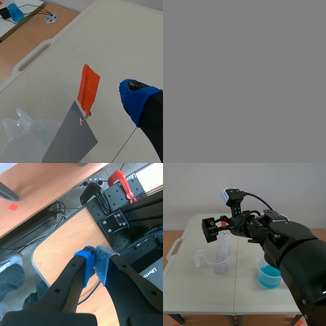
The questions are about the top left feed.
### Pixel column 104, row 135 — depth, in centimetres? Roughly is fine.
25

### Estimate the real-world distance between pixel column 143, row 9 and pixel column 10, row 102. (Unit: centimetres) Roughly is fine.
39

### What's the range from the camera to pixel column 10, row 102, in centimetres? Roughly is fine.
30

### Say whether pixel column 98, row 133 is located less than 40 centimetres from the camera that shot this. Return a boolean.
True

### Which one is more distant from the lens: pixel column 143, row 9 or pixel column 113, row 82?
pixel column 143, row 9

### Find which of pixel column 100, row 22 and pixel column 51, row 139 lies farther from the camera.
pixel column 100, row 22

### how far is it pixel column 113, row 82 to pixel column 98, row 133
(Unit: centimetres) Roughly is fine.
10

